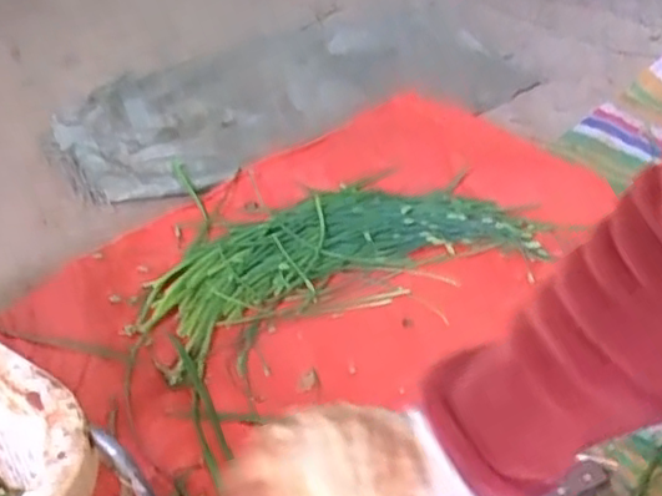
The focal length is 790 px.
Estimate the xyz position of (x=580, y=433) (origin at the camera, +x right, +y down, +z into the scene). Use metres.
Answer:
(0.126, 0.093, 0.402)

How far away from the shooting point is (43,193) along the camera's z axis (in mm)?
1158

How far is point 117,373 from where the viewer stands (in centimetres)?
89.0

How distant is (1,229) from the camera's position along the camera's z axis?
3.640 ft

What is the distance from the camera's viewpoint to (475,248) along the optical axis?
3.332 ft

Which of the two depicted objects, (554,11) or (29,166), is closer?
(29,166)

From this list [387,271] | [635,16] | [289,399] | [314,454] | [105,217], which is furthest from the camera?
[635,16]

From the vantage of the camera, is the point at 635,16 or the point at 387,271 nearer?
the point at 387,271

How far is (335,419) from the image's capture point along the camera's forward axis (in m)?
0.438

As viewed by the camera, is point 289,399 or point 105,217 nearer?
point 289,399

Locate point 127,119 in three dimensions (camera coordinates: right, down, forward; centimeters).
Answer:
(-31.6, -20.1, 122.9)

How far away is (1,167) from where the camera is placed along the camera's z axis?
1143mm

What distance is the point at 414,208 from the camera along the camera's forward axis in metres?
1.066

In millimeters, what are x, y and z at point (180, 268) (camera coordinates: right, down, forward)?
(-191, 26, 1000)

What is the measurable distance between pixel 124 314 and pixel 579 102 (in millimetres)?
824

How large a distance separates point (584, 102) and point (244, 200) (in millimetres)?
613

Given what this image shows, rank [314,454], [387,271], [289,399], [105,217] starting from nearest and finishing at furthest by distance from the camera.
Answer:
[314,454], [289,399], [387,271], [105,217]

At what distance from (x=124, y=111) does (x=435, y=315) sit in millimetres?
607

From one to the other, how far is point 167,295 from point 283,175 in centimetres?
25.6

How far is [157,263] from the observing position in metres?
1.052

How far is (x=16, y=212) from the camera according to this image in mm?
1125

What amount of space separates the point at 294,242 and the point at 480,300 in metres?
0.244

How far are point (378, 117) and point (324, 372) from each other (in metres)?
0.449
